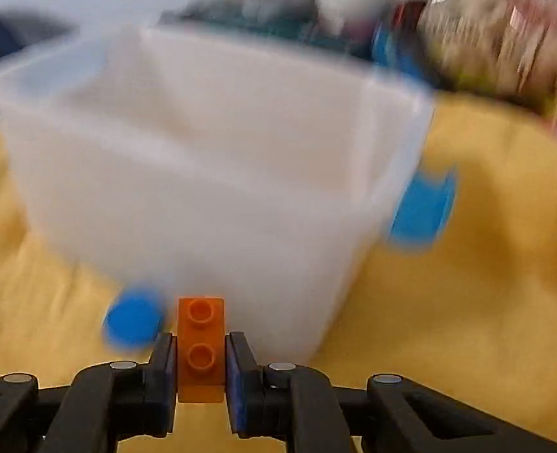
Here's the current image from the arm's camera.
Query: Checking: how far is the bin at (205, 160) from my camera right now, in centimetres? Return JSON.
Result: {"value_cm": 21.1}
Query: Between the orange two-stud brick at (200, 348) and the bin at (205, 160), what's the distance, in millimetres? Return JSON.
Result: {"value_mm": 110}
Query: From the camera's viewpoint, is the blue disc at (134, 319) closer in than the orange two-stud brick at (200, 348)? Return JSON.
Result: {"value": false}
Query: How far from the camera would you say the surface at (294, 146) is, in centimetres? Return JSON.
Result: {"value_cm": 37.7}
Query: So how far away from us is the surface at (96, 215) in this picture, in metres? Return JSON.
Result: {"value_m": 0.283}
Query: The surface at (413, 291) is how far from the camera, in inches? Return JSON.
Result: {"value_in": 14.2}
